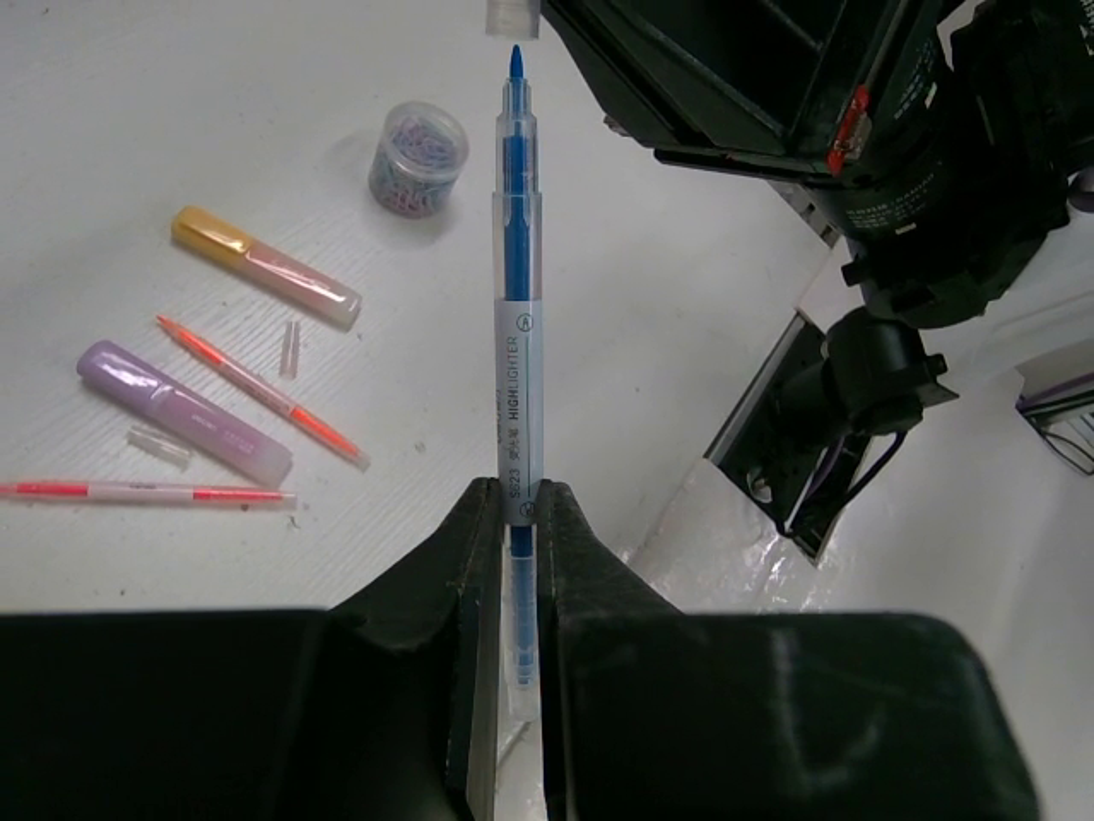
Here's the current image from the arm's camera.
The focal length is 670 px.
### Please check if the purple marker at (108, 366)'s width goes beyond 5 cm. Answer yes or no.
No

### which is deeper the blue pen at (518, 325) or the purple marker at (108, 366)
purple marker

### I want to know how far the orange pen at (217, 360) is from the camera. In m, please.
0.390

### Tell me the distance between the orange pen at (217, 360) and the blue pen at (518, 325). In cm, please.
32.1

